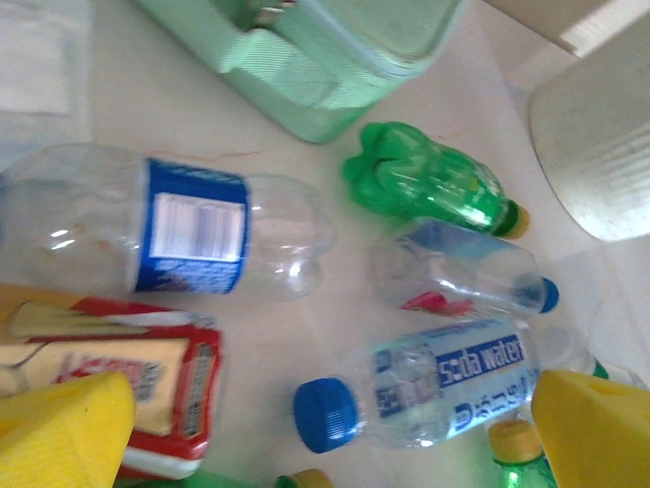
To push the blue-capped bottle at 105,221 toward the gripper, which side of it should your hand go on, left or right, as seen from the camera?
left
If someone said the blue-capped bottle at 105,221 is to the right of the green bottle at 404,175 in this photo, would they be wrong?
yes
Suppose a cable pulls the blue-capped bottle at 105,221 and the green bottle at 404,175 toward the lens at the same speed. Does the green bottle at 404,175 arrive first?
no
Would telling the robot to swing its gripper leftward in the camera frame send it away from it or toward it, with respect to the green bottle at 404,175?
away from it
